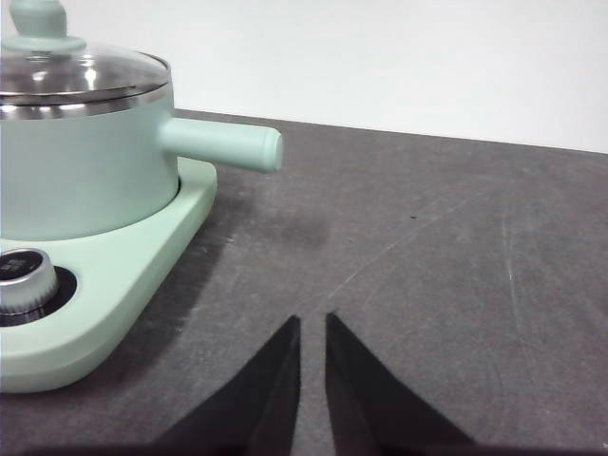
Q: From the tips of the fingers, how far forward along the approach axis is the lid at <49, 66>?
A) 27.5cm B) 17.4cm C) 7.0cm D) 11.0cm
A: B) 17.4cm
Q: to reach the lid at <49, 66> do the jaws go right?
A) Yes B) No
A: B) No
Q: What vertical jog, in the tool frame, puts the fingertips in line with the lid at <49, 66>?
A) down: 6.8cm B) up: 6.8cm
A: B) up: 6.8cm
